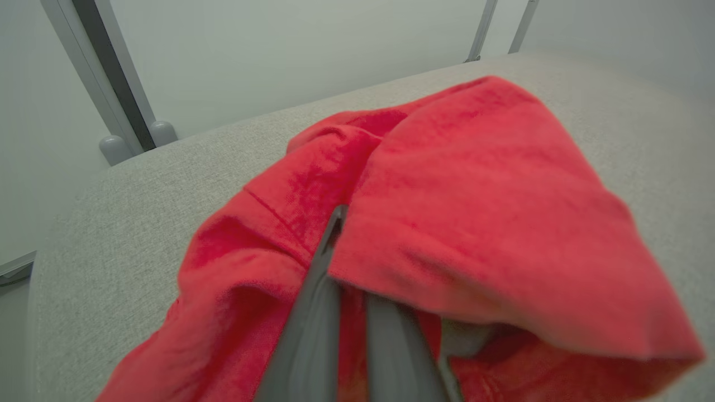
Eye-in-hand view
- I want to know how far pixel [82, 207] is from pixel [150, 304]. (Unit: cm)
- It comes to 14.2 cm.
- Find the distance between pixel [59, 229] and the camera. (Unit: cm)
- About 20.5 cm from the camera.
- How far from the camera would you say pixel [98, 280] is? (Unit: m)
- 0.163 m, roughly.
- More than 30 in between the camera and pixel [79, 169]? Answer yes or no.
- No
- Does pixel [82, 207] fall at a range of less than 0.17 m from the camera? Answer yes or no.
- No
